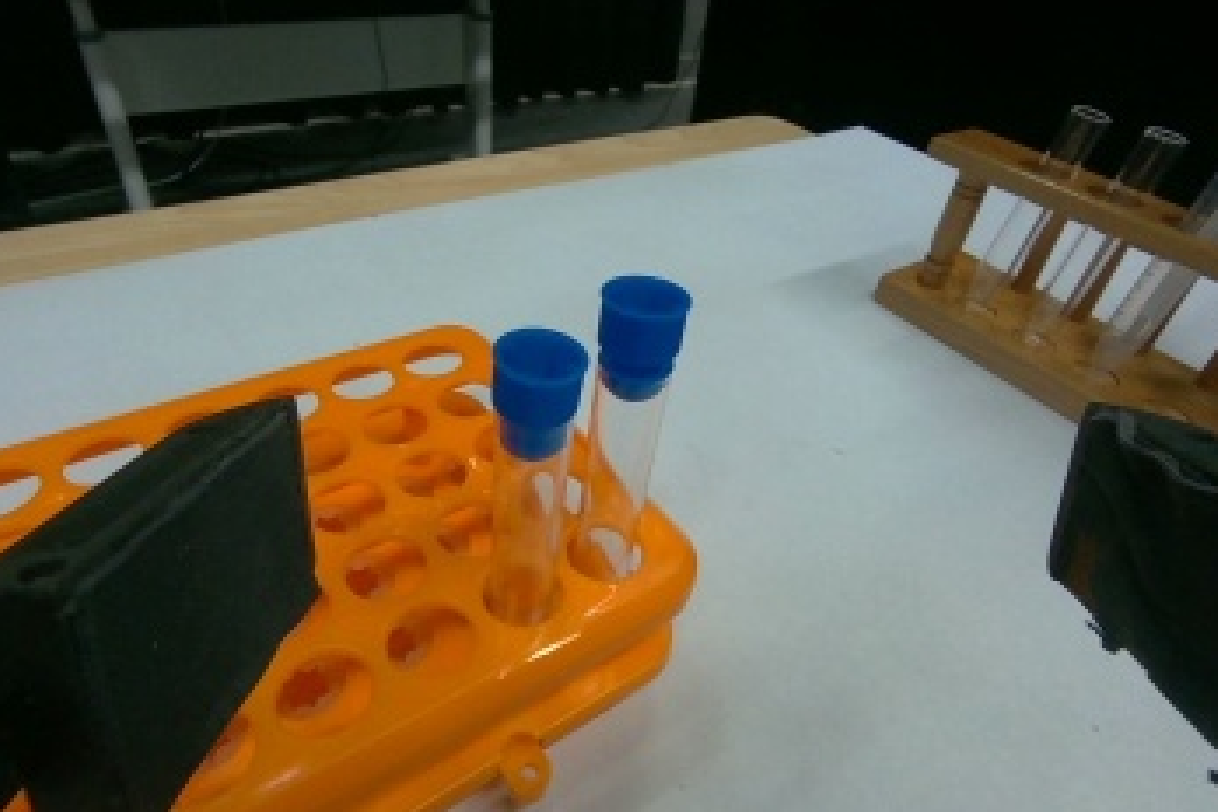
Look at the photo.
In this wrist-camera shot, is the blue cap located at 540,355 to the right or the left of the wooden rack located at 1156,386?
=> left
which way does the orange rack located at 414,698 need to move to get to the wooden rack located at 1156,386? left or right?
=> right
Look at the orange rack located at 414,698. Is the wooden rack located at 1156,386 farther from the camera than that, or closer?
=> farther
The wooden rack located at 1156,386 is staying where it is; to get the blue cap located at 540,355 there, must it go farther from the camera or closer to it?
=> farther
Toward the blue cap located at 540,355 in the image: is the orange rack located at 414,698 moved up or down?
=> up
